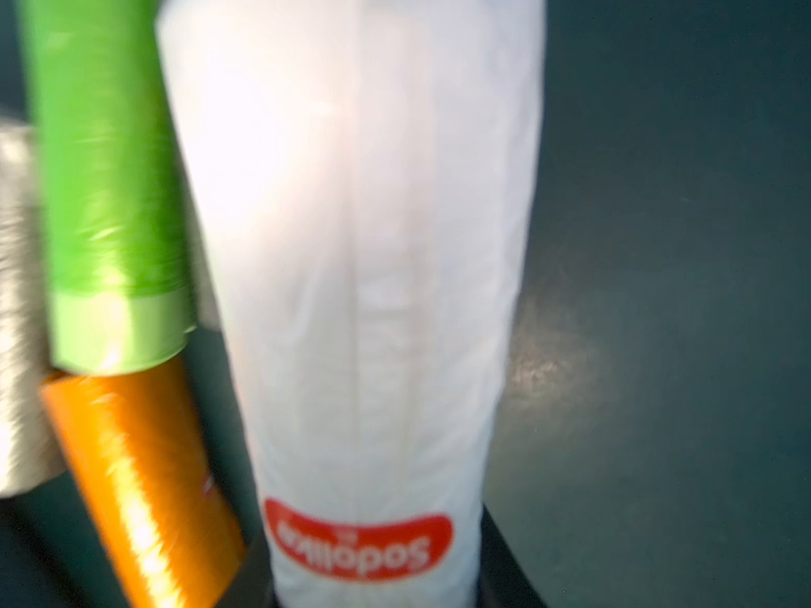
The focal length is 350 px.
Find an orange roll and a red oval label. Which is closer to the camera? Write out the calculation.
Orange roll: at (124, 421), depth ≈ 13.8 cm
Red oval label: at (316, 537), depth ≈ 5.4 cm
Depths: 5.4 < 13.8
Closer: red oval label
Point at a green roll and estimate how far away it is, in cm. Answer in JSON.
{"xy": [117, 273], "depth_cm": 12.0}
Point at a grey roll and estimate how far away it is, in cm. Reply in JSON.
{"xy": [6, 452], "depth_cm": 15.0}
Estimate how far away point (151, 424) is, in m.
0.144
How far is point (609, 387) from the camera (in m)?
0.136
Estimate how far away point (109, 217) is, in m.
0.115
